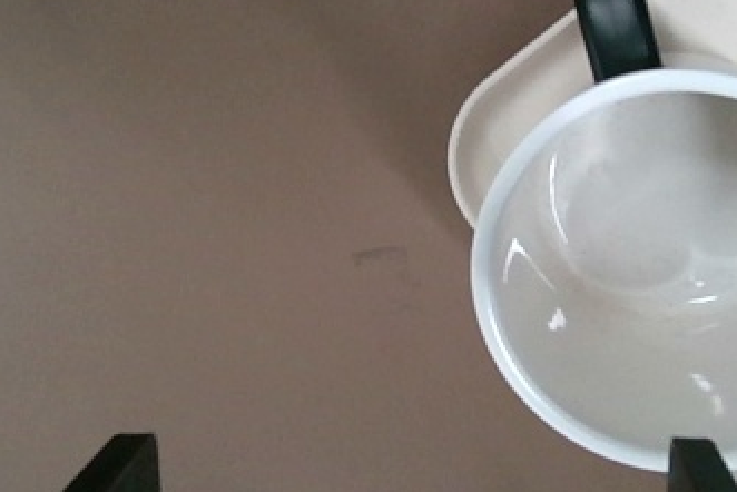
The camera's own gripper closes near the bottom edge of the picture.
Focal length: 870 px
claw tip to the thin black loop handle near <615, 10> distance - 111 mm
